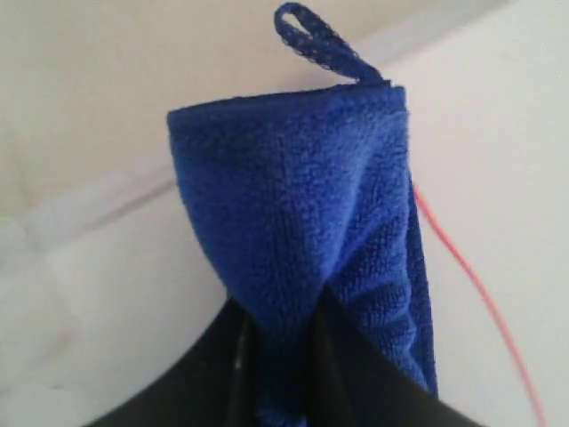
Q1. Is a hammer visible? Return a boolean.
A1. false

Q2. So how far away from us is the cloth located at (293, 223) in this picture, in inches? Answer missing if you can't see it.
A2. 3.6 inches

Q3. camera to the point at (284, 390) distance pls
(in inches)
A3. 3.8 inches

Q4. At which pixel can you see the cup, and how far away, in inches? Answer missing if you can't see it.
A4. missing

